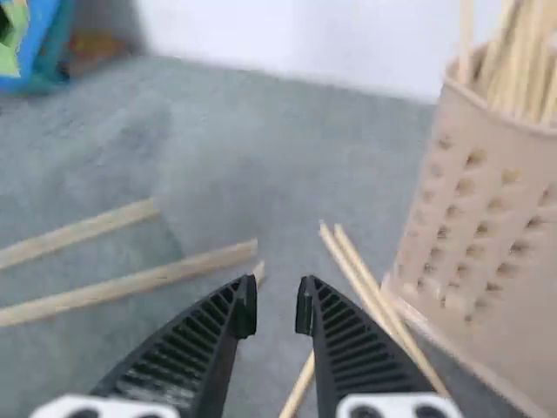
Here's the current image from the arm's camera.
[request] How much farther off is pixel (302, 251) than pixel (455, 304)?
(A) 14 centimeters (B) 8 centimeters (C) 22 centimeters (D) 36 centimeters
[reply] B
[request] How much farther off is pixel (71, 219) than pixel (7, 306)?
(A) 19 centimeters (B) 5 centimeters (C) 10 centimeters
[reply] B
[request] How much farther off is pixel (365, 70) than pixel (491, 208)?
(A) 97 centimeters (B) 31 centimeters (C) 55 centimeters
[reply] B
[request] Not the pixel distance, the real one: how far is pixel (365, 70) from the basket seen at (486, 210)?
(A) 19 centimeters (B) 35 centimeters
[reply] B
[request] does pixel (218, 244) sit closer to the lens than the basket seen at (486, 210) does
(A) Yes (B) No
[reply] B
